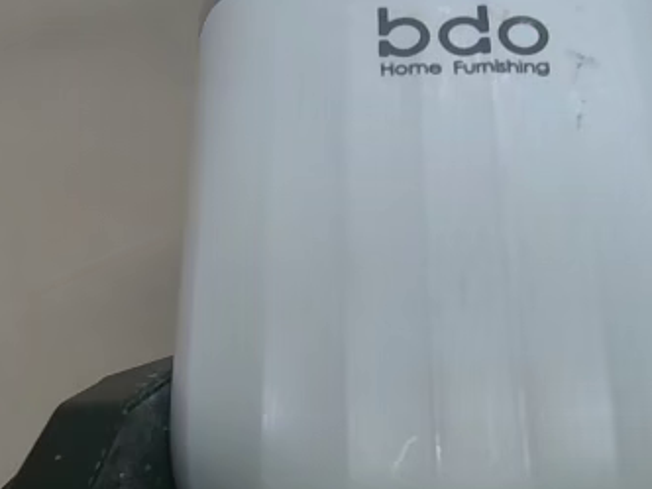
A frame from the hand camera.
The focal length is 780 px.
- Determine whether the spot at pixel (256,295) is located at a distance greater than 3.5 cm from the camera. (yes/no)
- yes
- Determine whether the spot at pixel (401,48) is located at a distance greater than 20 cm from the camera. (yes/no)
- no
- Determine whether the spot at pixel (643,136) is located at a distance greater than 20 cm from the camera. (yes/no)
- no
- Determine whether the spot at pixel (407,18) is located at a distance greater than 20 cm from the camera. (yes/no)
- no
